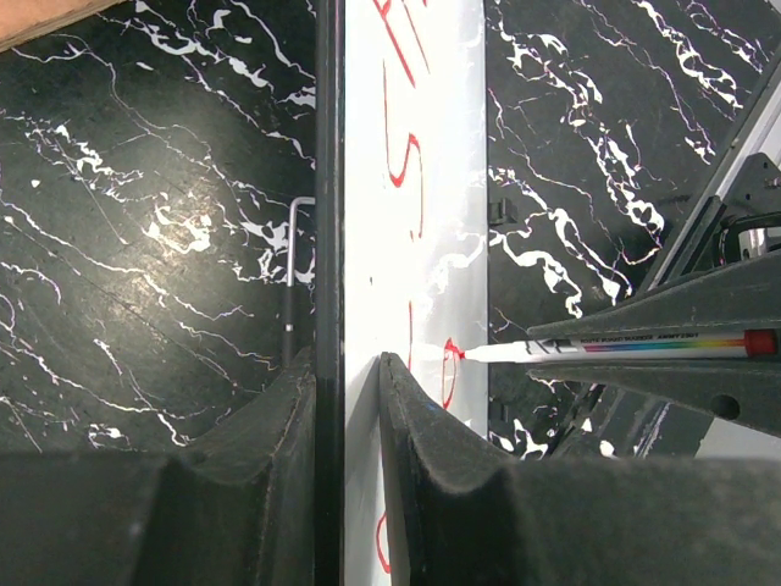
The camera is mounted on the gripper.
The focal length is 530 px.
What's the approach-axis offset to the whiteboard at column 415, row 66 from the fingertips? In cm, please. Close to 10.4 cm.
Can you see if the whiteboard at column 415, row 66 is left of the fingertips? no
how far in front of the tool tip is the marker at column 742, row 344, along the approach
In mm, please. 15 mm.
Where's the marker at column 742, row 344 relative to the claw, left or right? Right.
